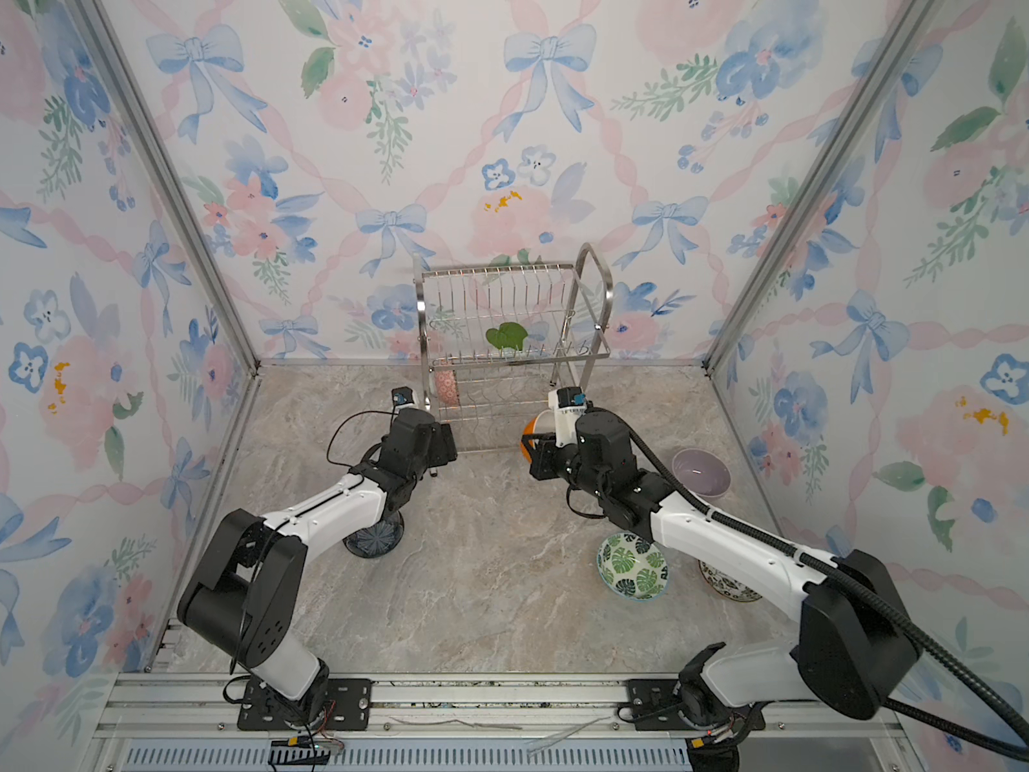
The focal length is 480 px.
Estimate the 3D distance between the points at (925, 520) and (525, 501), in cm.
60.9
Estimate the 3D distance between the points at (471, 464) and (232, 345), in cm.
65.7
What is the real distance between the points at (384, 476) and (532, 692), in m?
0.436
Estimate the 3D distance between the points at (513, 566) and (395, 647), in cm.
25.1
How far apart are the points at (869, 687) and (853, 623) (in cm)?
5.5
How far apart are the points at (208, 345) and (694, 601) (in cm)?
111.4
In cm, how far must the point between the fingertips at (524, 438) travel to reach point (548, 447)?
10.8
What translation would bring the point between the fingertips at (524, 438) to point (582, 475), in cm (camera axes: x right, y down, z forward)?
6.1, 4.6, -14.9
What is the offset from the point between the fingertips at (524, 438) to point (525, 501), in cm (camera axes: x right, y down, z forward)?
2.2, 13.7, 14.1
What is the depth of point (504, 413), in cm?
114.0
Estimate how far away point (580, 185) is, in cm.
93.1
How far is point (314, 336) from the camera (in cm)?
121.0
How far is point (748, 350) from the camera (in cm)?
113.4
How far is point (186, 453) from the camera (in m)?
0.985
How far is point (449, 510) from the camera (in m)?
0.972
